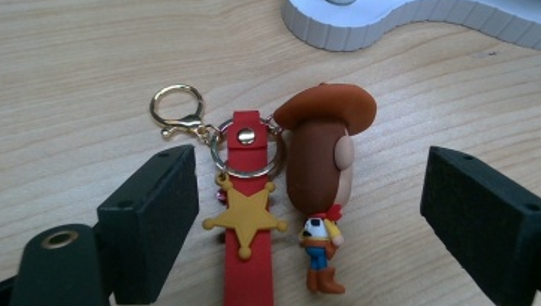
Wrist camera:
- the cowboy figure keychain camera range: 0.16 m
